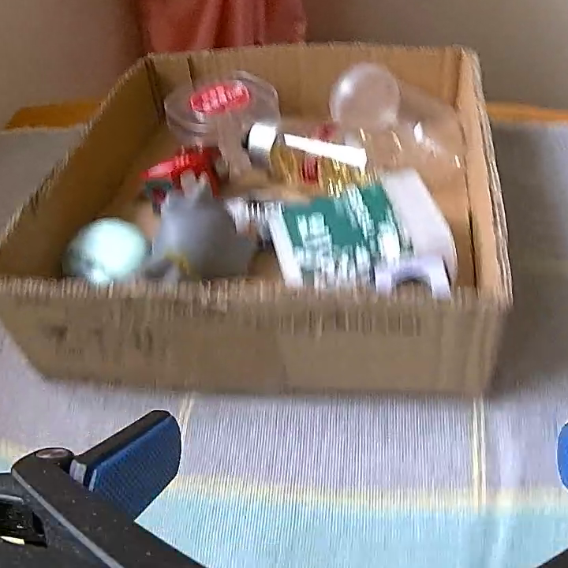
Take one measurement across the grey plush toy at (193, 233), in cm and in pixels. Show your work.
Physical size ≈ 5.1 cm
Edges: (160, 224), (254, 252)
Size in the image = √((254 - 160)² + (252 - 224)²) = 98 px
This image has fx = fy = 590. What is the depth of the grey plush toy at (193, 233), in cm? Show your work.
Distance from the camera = focal length · physical size / size in the image = 590 · 5.1 / 98 = 30.7 cm
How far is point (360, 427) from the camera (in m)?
0.277
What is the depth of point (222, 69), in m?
0.409
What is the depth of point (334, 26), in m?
1.053
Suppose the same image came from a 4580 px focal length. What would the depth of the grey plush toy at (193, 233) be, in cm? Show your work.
Distance from the camera = focal length · physical size / size in the image = 4580 · 5.1 / 98 = 238.3 cm
